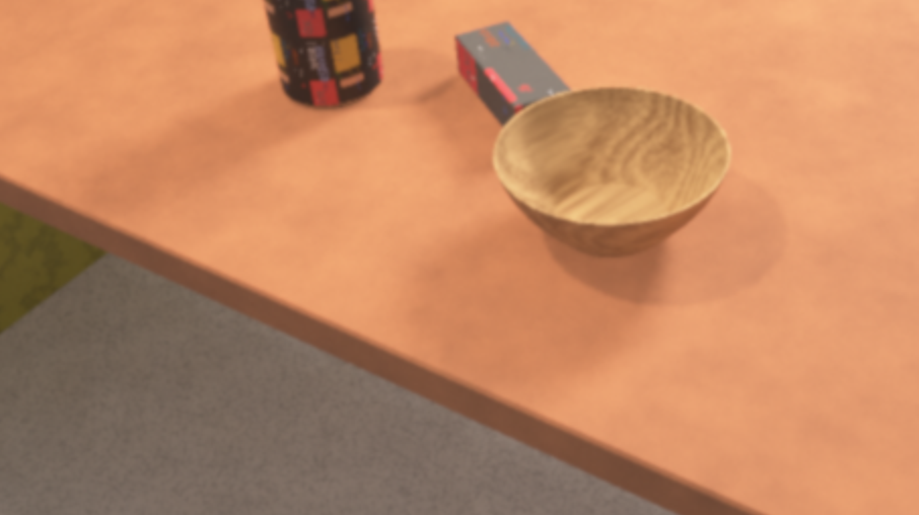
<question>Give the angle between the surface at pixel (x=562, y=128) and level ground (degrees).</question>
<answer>60</answer>
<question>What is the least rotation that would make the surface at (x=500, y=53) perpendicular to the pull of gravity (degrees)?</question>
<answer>0</answer>
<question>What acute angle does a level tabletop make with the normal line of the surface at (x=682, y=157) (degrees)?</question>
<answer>35</answer>
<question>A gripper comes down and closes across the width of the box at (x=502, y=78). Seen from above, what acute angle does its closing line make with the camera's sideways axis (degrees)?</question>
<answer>18</answer>
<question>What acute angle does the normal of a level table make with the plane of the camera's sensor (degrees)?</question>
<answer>40</answer>
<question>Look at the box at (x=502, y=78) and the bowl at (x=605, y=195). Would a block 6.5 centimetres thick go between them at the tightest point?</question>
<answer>No.</answer>
